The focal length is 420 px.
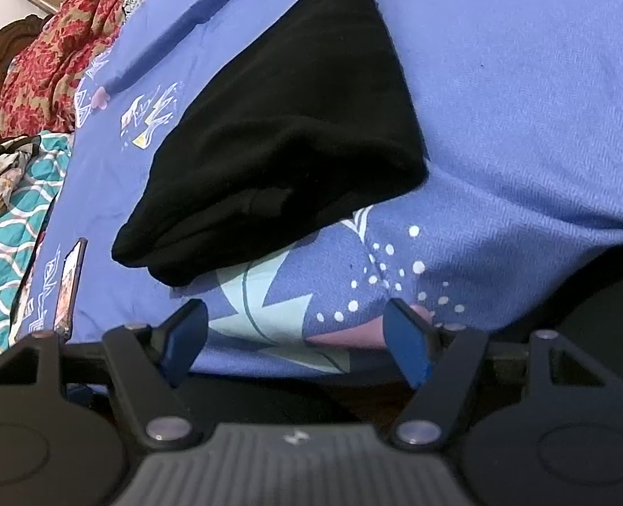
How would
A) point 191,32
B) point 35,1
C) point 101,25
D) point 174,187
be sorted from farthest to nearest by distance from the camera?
point 35,1 > point 101,25 > point 191,32 > point 174,187

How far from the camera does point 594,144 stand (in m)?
0.170

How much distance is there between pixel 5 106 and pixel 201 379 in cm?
117.7

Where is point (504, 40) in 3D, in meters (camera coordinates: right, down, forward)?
(0.125, -0.131, 0.225)

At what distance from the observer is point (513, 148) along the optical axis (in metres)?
0.199

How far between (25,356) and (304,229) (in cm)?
20.8

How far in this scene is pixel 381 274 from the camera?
23.4cm

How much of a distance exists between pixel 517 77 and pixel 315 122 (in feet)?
0.406

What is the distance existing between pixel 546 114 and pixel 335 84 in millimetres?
132

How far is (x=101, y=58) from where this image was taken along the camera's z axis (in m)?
0.856

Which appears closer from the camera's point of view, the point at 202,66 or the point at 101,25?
the point at 202,66

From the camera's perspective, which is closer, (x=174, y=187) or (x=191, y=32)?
(x=174, y=187)

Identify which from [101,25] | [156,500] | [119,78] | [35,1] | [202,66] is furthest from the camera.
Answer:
[35,1]

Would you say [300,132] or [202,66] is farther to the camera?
[202,66]

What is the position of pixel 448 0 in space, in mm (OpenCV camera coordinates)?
(109, -191, 273)

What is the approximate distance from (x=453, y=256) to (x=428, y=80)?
0.415 ft

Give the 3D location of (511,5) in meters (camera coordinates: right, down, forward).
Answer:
(0.140, -0.165, 0.230)

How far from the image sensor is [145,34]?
722 mm

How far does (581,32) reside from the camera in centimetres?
18.7

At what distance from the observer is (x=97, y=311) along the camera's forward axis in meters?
0.420

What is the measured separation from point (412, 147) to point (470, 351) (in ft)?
0.515

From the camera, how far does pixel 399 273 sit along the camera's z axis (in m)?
0.228

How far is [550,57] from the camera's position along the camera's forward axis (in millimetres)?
199
